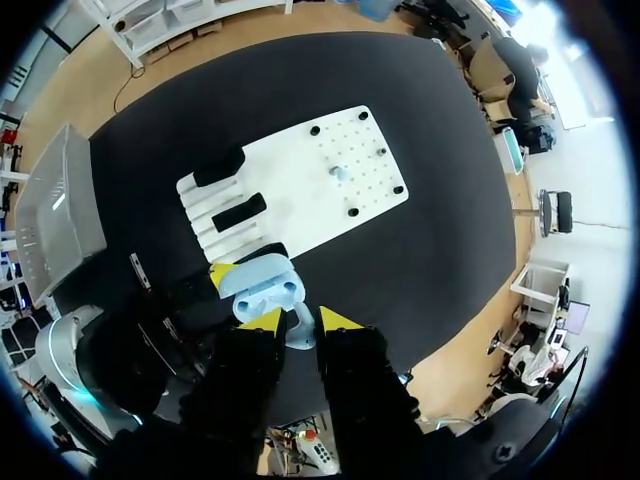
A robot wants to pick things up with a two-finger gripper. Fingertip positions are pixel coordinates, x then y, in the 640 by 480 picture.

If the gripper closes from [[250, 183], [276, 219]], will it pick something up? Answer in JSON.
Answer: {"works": true}

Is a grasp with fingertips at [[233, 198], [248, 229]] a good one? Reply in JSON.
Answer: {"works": true}

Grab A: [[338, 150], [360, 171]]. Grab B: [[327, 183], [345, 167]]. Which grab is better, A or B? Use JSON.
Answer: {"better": "B", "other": "misses"}

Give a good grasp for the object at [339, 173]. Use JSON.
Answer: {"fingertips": [[326, 182], [347, 168]]}

